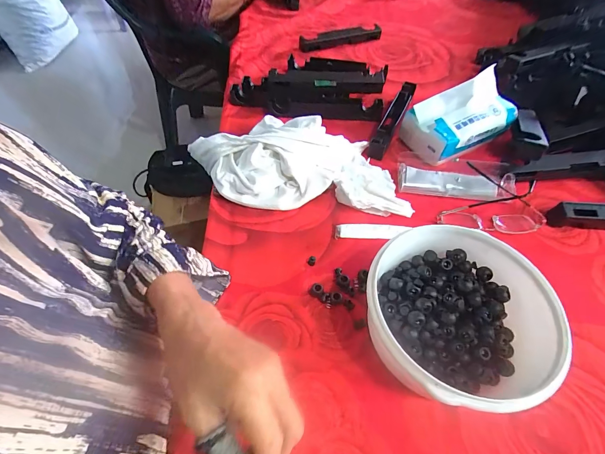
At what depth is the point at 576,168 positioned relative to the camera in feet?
1.405

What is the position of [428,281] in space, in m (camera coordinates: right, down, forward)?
(0.130, 0.056, 0.319)

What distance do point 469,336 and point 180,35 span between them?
839mm

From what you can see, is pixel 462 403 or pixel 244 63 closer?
pixel 462 403

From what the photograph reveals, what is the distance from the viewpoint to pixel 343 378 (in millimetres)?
299

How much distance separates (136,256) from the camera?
28.7 centimetres

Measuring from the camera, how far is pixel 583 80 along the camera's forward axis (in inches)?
18.61

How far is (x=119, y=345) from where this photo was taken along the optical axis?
0.240 metres

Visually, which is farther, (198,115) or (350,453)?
(198,115)

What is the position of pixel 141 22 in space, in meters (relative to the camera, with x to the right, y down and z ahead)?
(-0.371, -0.473, 0.717)

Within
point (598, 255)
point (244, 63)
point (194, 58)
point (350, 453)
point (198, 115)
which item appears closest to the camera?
point (350, 453)

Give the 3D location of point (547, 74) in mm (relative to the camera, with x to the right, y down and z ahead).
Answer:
(408, -255, 517)

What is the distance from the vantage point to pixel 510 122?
0.475 meters

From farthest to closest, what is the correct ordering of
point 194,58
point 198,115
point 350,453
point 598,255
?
point 198,115 > point 194,58 > point 598,255 > point 350,453

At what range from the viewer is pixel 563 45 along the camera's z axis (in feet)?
1.778

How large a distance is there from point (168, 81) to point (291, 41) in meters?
0.405

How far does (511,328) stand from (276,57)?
639 mm

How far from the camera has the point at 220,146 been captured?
0.433 metres

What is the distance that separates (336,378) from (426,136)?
354mm

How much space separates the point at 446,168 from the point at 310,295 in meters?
0.288

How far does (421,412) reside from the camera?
281 mm

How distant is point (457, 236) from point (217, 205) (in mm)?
294

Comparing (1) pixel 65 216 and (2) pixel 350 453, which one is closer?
(1) pixel 65 216
